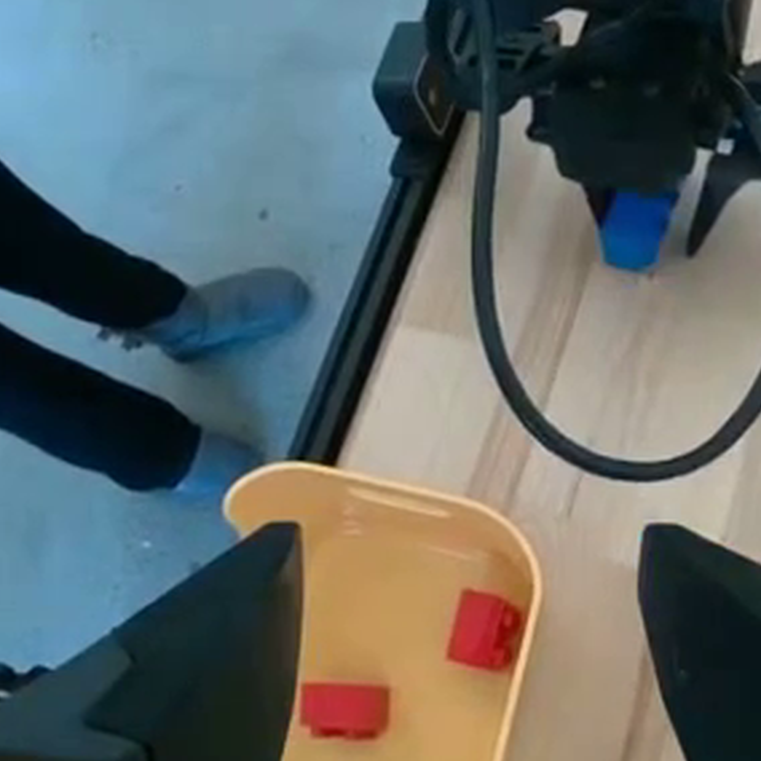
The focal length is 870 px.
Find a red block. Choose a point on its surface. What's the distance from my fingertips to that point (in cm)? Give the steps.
Where the fingertips would meet: pixel (459, 566), depth: about 10.9 cm
Red block: pixel (491, 620), depth: about 37.6 cm
Ahead = object depth - fingertip depth = 37.6 - 10.9 = 26.7 cm
Right of the fingertips: about 4.0 cm
Down from the fingertips: about 6.9 cm
Total distance = sqrt(ahead^2 + right^2 + down^2) = sqrt(26.7^2 + 4.0^2 + 6.9^2) = 27.9 cm
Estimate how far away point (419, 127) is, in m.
0.465
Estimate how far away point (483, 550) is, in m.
0.398
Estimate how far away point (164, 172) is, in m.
1.606
